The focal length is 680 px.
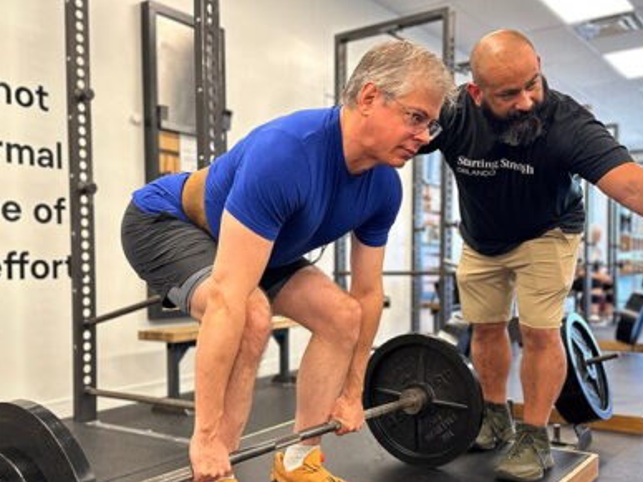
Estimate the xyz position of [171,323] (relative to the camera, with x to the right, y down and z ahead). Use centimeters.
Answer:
(-75, 42, 335)

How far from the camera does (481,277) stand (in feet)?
6.72

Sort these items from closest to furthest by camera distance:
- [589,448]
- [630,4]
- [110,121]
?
[589,448]
[110,121]
[630,4]

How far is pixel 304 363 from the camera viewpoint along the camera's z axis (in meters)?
1.59

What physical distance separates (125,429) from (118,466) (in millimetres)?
472

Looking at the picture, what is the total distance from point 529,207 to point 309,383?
0.78 metres

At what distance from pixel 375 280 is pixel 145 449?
1.15 meters

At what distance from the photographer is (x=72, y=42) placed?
2.52m

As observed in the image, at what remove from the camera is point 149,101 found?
3194 mm

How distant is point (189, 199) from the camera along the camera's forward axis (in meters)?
1.53

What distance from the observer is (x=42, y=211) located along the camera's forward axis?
2.73 metres

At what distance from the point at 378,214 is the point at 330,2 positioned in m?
3.40

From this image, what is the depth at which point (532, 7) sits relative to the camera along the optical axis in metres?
5.24

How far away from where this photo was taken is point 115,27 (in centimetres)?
311

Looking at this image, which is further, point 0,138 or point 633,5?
point 633,5

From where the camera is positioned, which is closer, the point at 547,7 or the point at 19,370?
the point at 19,370

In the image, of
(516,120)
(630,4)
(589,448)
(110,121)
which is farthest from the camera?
(630,4)

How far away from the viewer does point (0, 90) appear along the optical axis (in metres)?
2.61

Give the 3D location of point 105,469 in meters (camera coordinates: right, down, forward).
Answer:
(-0.66, 0.69, 1.99)

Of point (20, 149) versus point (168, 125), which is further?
point (168, 125)

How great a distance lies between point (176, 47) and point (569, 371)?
7.66 ft

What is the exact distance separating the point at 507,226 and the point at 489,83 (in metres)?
0.40

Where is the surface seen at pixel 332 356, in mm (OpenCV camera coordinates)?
(24, 264, 1520)
